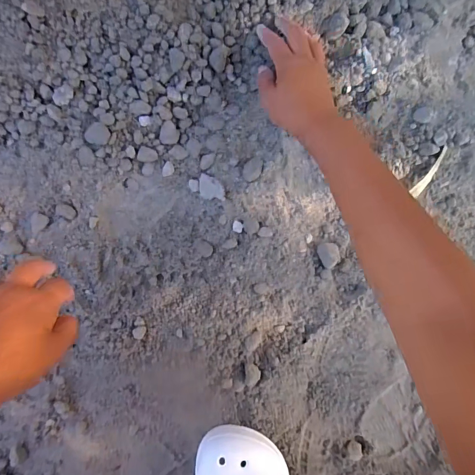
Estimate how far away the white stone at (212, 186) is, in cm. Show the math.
Endpoints: (205, 173), (205, 199)
Actual size ≈ 3.1 cm
Size in the image = 199 − 173 = 26 px
Focal length ≈ 380 px
Depth = focal length × actual size ÷ size in the image = 380 × 3.1 ÷ 26 = 45.3 cm
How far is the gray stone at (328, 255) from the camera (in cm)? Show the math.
Endpoints: (328, 242), (328, 269)
Actual size ≈ 3.4 cm
Size in the image = 269 − 242 = 27 px
Depth = focal length × actual size ÷ size in the image = 380 × 3.4 ÷ 27 = 47.9 cm
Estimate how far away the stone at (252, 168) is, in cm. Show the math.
Endpoints: (252, 158), (252, 182)
Actual size ≈ 3.0 cm
Size in the image = 182 − 158 = 24 px
Depth = focal length × actual size ÷ size in the image = 380 × 3.0 ÷ 24 = 47.5 cm
